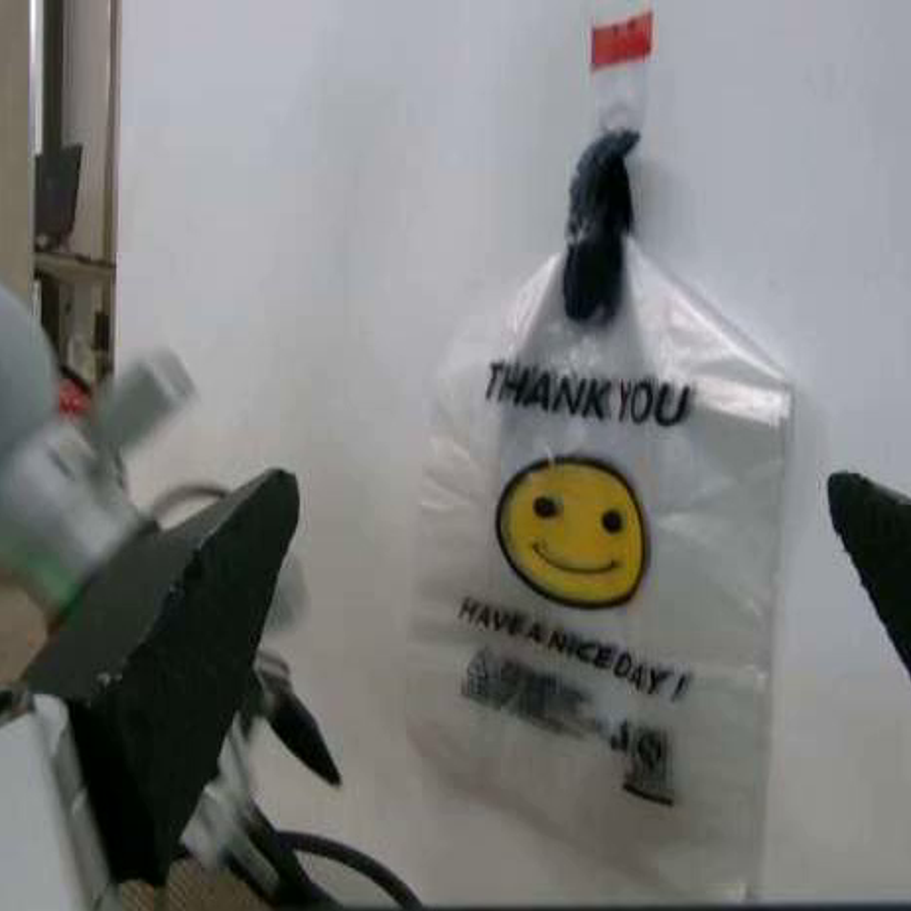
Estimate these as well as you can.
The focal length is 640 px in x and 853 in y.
true width of the garbage bag @ (610,570): 0.295 meters
